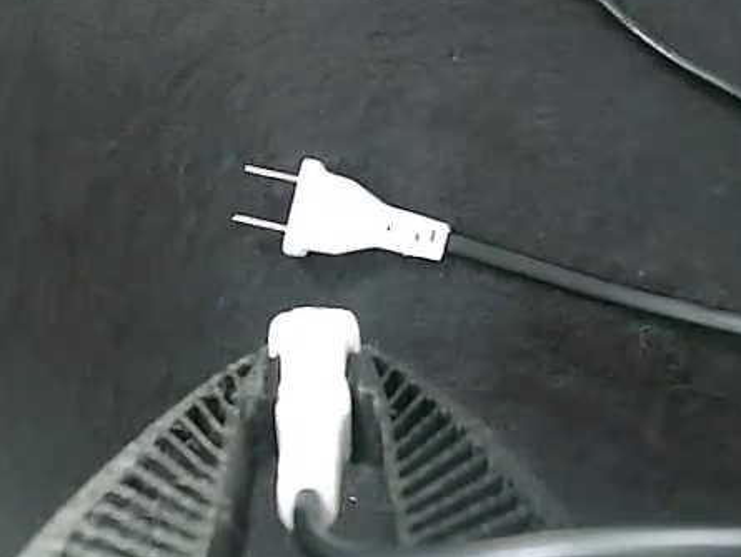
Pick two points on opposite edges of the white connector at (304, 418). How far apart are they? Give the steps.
Actual size: about 1.2 cm
Opposite edges: (275, 418), (352, 418)
Size in the image = 352 - 275 = 77 px
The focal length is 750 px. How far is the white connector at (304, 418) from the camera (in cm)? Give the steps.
Depth = focal length * actual size / size in the image = 750 * 1.2 / 77 = 11.7 cm
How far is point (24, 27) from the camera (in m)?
0.220
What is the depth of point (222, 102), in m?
0.206
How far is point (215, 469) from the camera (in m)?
0.100
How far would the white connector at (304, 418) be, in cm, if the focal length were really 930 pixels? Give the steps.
Depth = focal length * actual size / size in the image = 930 * 1.2 / 77 = 14.5 cm
